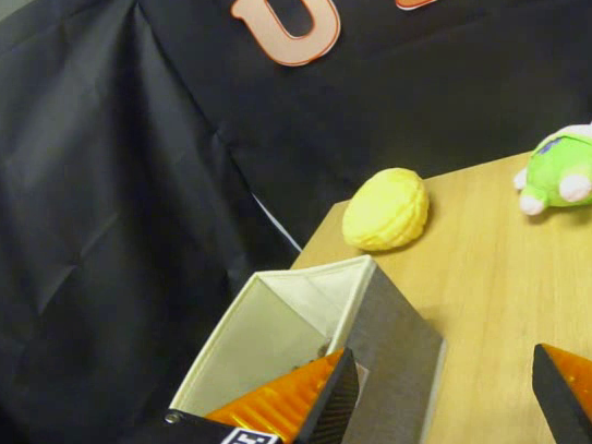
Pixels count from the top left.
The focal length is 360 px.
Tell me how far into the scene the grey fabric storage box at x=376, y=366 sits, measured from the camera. 11 inches.
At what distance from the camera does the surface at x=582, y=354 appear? 9 inches.
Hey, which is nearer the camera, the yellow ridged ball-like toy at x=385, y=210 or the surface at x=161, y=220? The yellow ridged ball-like toy at x=385, y=210.
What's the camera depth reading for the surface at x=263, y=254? 45 inches.
